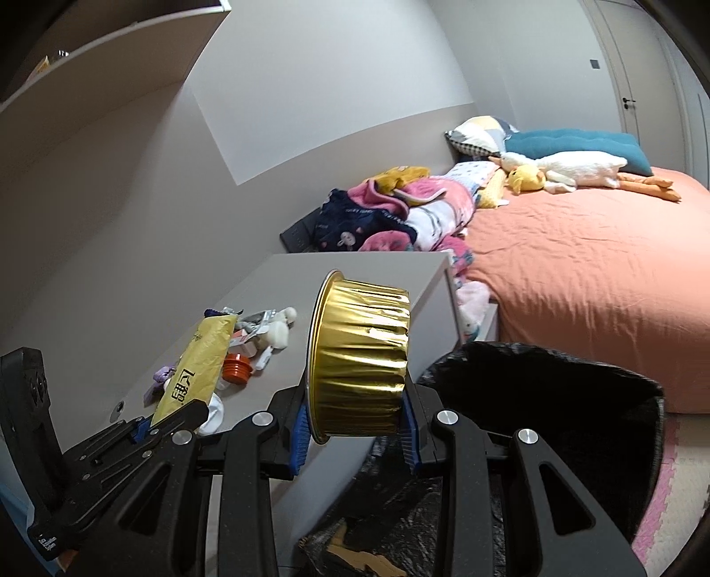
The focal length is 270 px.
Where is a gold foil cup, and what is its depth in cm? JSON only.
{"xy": [358, 337], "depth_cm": 9.7}
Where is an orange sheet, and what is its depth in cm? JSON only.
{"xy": [590, 273], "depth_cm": 58.1}
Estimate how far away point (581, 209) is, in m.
0.807
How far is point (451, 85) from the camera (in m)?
1.612
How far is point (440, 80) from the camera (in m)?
1.463
